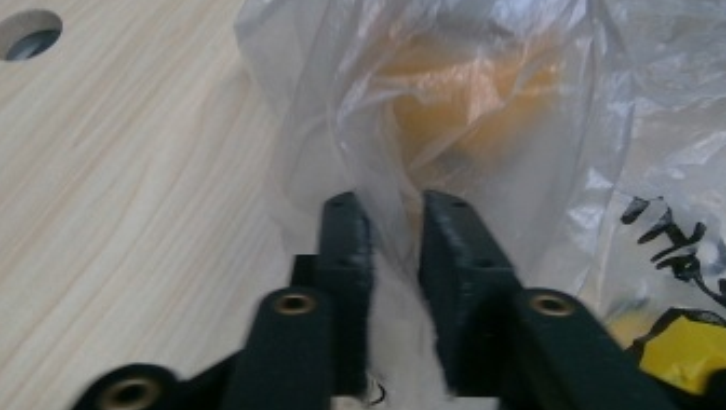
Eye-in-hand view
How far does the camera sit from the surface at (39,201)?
About 253 mm from the camera.
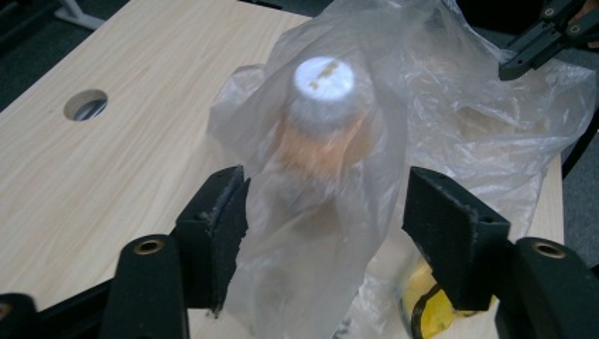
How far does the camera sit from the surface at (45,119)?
About 350 mm from the camera.
